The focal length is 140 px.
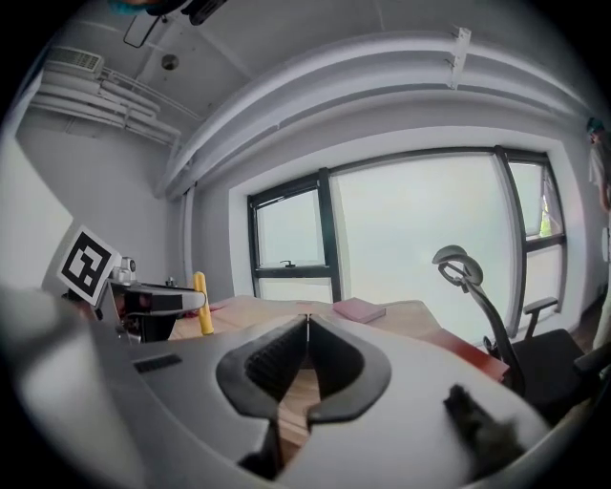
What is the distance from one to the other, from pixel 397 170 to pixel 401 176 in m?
0.060

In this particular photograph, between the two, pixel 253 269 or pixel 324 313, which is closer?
pixel 324 313

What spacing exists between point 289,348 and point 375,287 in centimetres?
119.0

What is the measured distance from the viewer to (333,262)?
1.140m

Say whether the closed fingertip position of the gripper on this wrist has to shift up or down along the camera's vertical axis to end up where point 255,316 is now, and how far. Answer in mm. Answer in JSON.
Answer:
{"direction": "down", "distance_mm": 356}

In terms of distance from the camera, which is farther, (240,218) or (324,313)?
(240,218)

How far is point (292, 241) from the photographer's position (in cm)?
140.9

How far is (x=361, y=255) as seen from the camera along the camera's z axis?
1144mm

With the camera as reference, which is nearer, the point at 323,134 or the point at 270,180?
the point at 323,134

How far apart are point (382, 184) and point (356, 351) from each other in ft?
4.232

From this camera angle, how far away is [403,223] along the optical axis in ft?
3.299

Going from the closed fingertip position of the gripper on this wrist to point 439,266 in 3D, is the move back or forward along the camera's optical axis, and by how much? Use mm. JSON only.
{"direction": "forward", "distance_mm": 352}

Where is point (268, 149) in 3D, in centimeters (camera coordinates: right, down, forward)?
(-35.4, -84.2, 112.4)

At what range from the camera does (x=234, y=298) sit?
3.679ft

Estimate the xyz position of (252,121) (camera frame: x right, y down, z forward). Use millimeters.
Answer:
(-388, -848, 784)

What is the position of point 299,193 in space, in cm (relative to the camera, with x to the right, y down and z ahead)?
(-8.7, -47.9, 131.6)

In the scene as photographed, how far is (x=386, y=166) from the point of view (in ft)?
3.442

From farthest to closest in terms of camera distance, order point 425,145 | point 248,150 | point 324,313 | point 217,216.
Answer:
point 217,216
point 248,150
point 425,145
point 324,313

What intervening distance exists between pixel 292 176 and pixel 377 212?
2.709 feet

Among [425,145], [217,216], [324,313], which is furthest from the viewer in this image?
[217,216]

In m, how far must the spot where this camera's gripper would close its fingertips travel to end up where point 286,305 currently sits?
0.865

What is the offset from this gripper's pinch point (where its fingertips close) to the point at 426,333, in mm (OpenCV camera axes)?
(411, 255, 256)

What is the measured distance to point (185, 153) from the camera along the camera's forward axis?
87.8 centimetres

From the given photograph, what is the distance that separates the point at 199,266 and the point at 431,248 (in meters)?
2.419

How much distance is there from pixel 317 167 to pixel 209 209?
1.326 m

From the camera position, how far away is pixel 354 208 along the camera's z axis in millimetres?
1171

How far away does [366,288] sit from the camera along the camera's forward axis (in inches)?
44.10
